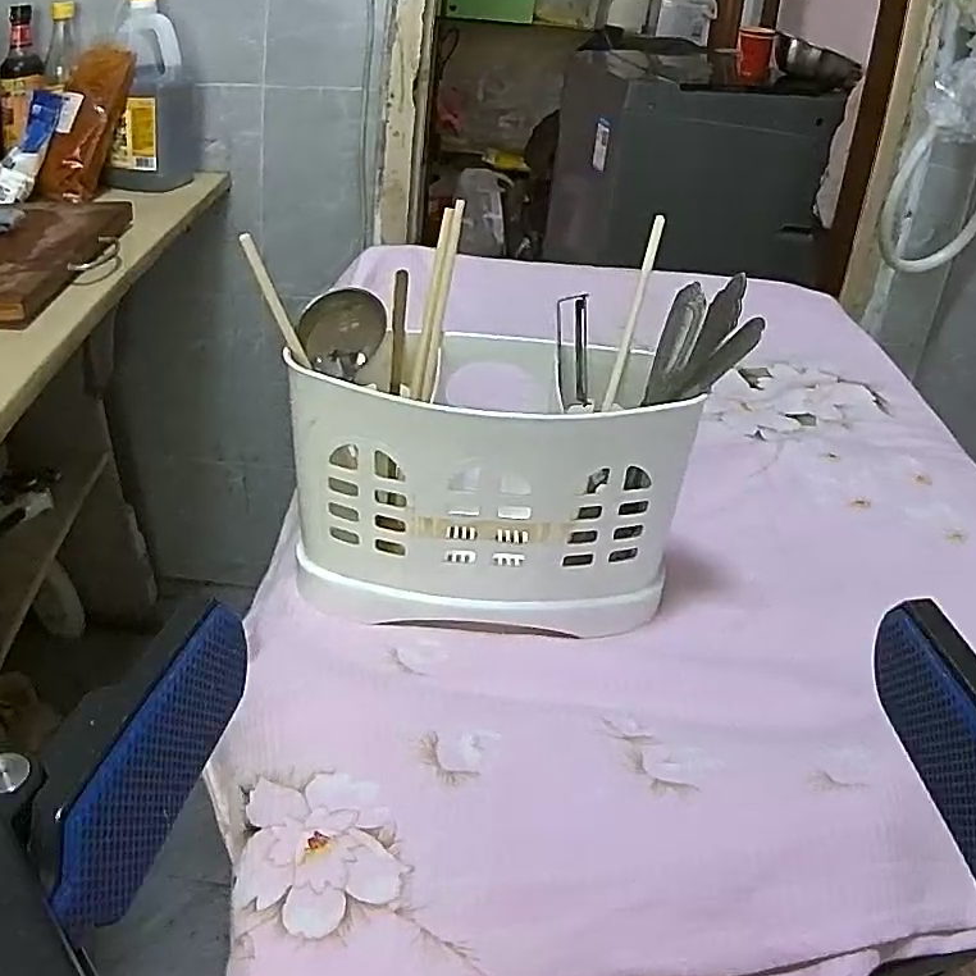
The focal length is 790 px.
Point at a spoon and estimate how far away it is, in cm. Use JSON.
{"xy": [340, 325], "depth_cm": 34.0}
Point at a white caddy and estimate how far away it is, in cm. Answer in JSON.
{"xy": [493, 486], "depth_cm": 33.2}
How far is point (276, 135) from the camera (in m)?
0.951
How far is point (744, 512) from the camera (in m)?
0.480
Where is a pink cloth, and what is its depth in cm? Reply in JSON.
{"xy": [638, 774], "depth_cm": 27.6}
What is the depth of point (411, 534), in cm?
34.4
